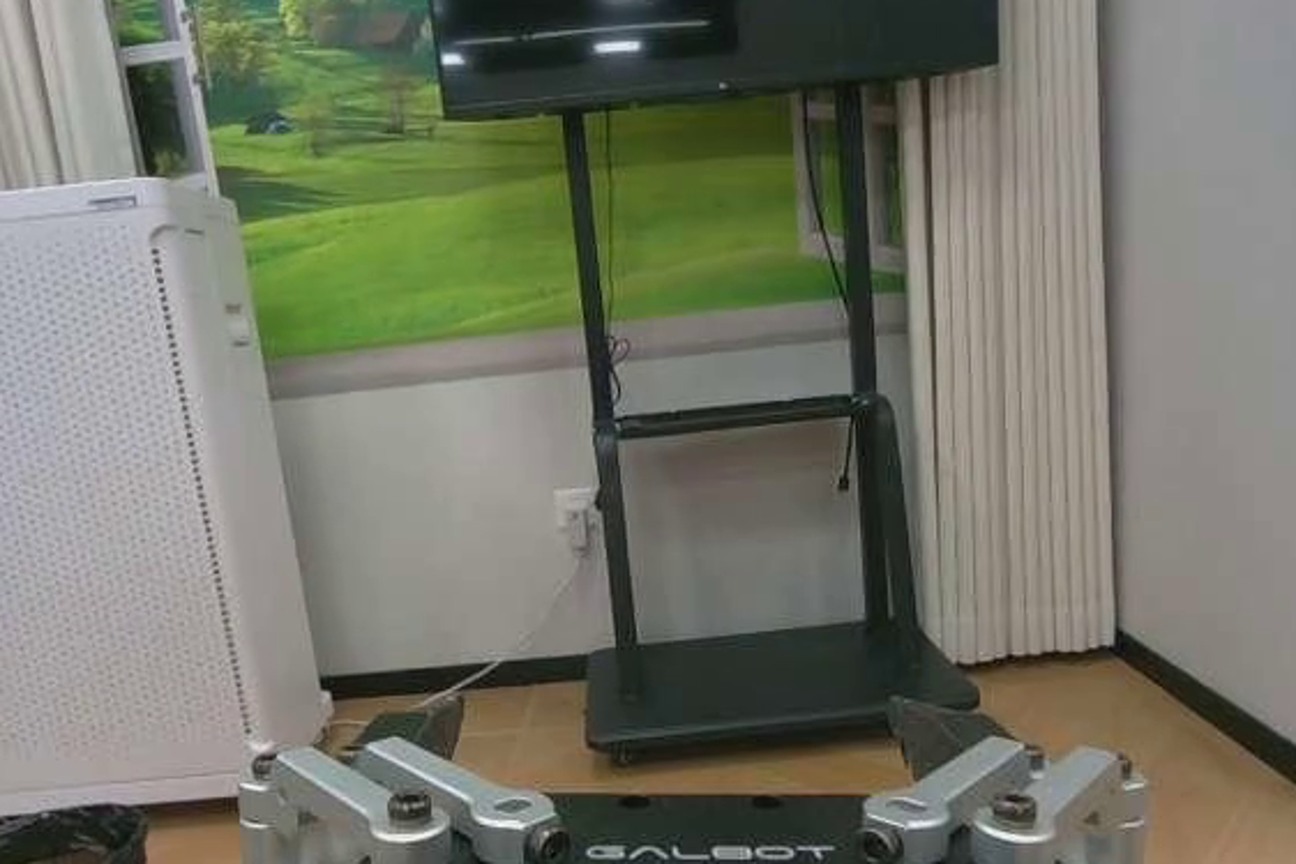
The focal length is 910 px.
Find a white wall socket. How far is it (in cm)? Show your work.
Position in the image: (577, 501)
Endpoints: (575, 489), (575, 551)
Apparent size = 551 − 489 = 62 px
Actual size ≈ 13.4 cm
Distance = focal length × actual size ÷ apparent size = 910 × 13.4 ÷ 62 = 196.7 cm
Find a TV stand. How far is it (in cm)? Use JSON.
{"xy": [826, 676], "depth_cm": 171.4}
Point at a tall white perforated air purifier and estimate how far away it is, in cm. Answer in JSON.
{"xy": [109, 616], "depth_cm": 146.1}
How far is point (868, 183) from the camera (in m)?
1.76
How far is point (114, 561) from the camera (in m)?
1.44
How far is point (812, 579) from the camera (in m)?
1.98
